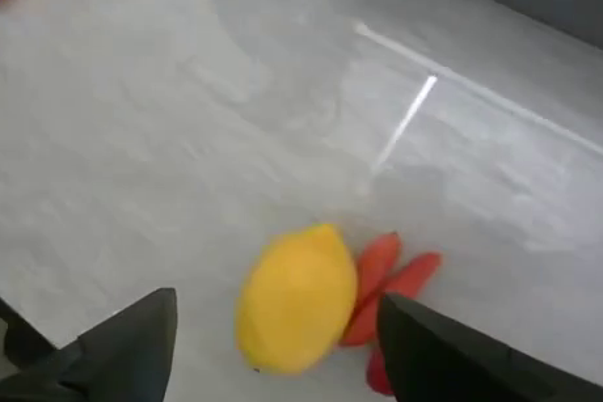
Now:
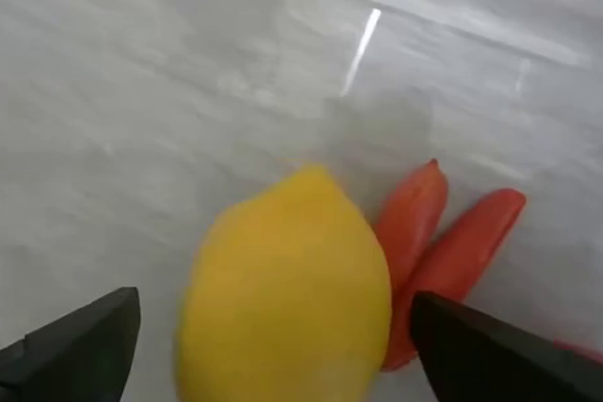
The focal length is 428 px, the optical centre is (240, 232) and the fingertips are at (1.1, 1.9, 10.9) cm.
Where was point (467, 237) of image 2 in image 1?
[407, 276]
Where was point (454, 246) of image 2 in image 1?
[400, 280]
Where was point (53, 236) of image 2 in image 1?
[161, 232]
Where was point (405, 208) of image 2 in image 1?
[373, 256]
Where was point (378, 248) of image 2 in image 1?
[354, 276]
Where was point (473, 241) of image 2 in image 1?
[410, 279]
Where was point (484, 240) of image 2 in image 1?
[415, 280]
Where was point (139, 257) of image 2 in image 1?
[215, 256]
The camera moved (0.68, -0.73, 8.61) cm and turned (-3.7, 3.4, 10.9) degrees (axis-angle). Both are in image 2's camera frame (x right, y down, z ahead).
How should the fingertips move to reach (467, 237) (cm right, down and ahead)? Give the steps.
In image 1: (407, 276)
Lens distortion: small
Corrected for the turn = (407, 276) rotated by (3.7, -3.4, -10.9) degrees = (381, 219)
Disparity in x = 381 - 467 = -86 px
Pixels from centre = 381 - 240 = 141 px
Depth = (focal length * move right - pixels from centre * move ahead) / disparity = (428 * 0.68 - 141 * 8.61) / (-86) = (291.04 - 1214.01) / (-86) = -922.97 / (-86) = 10.7 cm
Right of the camera = (x - centre x) * depth / focal length = (467 - 240) * 10.7 / 428 = 5.7 cm
Down from the camera = (y - centre y) * depth / focal length = (237 - 232) * 10.7 / 428 = 0.1 cm
From the fingertips = (right, down, depth) - fingertips = (5.7, 0.1, 10.7) - (1.1, 1.9, 10.9) = (4.6, -1.8, -0.2) cm
Between the fingers? maybe
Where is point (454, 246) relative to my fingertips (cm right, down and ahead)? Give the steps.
In image 1: (400, 280)
Lens distortion: small
Corrected for the turn = (400, 280) rotated by (3.7, -3.4, -10.9) degrees = (375, 224)
Disparity in x = 375 - 454 = -79 px
Pixels from centre = 375 - 240 = 135 px
Depth = (focal length * move right - pixels from centre * move ahead) / disparity = (428 * 0.68 - 135 * 8.61) / (-79) = (291.04 - 1162.35) / (-79) = -871.31 / (-79) = 11.0 cm
Right of the camera = (x - centre x) * depth / focal length = (454 - 240) * 11.0 / 428 = 5.5 cm
Down from the camera = (y - centre y) * depth / focal length = (246 - 232) * 11.0 / 428 = 0.4 cm
From the fingertips = (right, down, depth) - fingertips = (5.5, 0.4, 11.0) - (1.1, 1.9, 10.9) = (4.4, -1.5, 0.1) cm
Between the fingers? maybe
